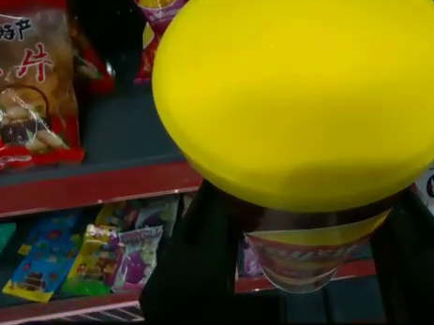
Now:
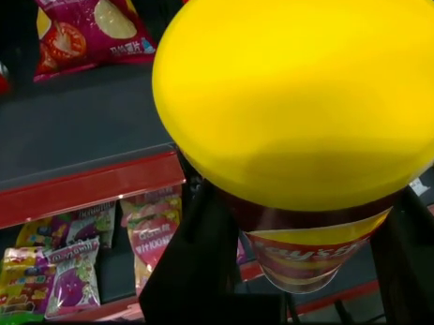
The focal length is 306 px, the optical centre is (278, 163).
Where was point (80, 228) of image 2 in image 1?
[147, 215]
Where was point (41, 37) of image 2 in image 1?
[145, 47]
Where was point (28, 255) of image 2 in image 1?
[104, 232]
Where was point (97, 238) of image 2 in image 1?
[161, 226]
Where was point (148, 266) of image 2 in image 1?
hidden
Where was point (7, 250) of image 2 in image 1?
[89, 226]
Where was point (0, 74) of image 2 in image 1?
[109, 76]
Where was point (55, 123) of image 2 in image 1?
[148, 119]
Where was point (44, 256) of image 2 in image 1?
[117, 235]
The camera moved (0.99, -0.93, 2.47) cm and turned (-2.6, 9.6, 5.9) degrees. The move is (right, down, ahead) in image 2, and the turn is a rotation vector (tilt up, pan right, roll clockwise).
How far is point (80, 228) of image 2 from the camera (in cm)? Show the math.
In image 1: (147, 215)
Lens distortion: small
Corrected for the turn = (147, 215) rotated by (2.6, -9.6, -5.9) degrees = (89, 222)
Disparity in x = 89 − 80 = 9 px, too small to triangulate
Depth by eye ≈ 70.9 cm
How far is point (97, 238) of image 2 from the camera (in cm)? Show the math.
In image 1: (161, 226)
Lens distortion: small
Corrected for the turn = (161, 226) rotated by (2.6, -9.6, -5.9) degrees = (106, 231)
Disparity in x = 106 − 97 = 9 px, too small to triangulate
Depth by eye ≈ 66.9 cm
